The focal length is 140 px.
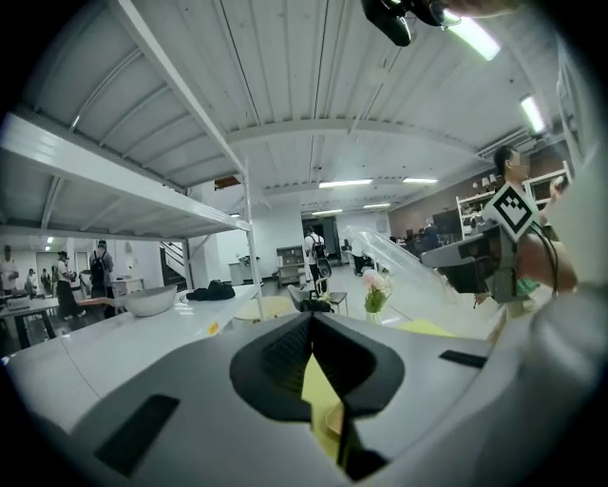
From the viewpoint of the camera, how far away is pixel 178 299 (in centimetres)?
65.5

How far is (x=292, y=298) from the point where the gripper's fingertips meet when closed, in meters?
1.64

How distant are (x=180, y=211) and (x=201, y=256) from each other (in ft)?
2.65

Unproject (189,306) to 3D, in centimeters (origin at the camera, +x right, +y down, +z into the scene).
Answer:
(-56.1, 30.0, 54.6)

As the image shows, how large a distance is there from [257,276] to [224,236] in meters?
4.34

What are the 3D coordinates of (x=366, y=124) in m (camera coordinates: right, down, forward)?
(0.827, -1.661, 1.551)

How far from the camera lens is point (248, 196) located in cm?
99.3

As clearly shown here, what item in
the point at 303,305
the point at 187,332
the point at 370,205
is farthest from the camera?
the point at 370,205

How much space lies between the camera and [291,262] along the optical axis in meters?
4.66

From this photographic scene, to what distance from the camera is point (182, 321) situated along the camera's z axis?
0.39 m

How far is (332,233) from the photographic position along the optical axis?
16.013 feet

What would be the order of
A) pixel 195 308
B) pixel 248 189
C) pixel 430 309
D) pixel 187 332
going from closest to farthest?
1. pixel 187 332
2. pixel 195 308
3. pixel 248 189
4. pixel 430 309

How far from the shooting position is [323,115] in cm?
150.4

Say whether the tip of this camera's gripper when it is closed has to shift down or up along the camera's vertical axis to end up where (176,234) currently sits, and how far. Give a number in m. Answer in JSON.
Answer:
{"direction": "up", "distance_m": 0.120}

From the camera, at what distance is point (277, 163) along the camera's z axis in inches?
99.48

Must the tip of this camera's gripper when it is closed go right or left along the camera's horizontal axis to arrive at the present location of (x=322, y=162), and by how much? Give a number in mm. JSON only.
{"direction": "right", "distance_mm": 325}

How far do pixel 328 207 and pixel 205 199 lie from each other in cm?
390.3

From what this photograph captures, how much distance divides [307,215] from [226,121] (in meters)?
3.64

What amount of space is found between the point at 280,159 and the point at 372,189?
310.5cm

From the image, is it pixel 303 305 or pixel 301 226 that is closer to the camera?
pixel 303 305

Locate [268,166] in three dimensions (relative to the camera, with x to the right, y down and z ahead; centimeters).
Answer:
(-74.7, -153.2, 258.6)

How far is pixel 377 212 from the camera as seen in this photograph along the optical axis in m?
4.78

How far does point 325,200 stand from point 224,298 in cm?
436.9

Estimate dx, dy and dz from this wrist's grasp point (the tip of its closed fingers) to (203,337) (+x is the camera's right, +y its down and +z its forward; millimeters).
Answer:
(-328, 237, 235)

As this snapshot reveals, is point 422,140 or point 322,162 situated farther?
point 322,162

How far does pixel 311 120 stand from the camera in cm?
153.9

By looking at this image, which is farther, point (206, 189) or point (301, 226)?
point (301, 226)
